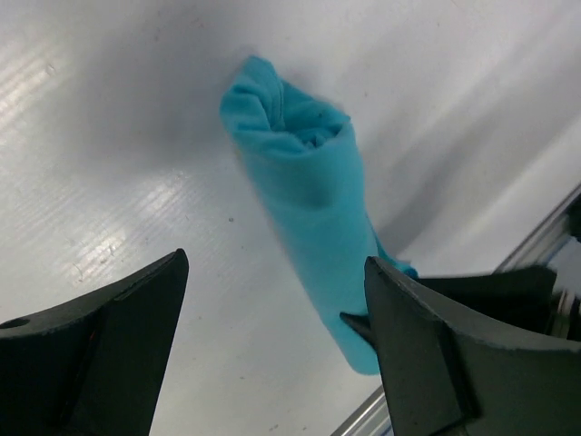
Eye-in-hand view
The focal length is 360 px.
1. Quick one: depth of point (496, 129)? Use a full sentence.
The z-distance from the camera to point (496, 129) is 31.2 cm.
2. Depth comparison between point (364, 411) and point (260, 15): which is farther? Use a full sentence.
As for point (364, 411) and point (260, 15), the farther away is point (364, 411).
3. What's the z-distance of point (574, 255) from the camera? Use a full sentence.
The depth at point (574, 255) is 46.7 cm.
